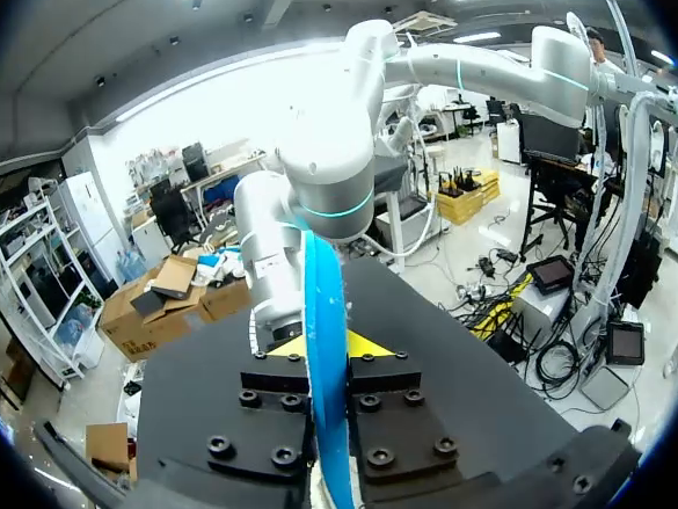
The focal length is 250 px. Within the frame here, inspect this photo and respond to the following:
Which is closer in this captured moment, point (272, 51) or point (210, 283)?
point (210, 283)

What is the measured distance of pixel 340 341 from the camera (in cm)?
8.5

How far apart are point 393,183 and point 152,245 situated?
3.378m

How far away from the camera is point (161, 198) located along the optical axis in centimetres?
255.5

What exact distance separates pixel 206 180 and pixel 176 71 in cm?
205.3

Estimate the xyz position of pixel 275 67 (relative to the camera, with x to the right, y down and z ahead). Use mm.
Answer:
(-1138, -3363, 3373)

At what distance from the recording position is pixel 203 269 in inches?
47.39

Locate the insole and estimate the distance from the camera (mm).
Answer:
[328,319], 84 mm

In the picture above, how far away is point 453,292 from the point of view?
4.630 feet

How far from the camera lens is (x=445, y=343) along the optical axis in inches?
14.35

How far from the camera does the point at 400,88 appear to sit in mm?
1026

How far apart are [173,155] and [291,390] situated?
470.8cm

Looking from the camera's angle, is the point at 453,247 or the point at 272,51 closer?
the point at 453,247

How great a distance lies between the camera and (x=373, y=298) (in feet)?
1.649

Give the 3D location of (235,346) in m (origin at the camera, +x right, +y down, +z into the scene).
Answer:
(-0.220, 0.200, 0.469)

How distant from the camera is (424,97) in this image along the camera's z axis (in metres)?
4.525

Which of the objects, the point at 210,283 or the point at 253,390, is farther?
the point at 210,283

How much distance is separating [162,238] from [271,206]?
352.4cm
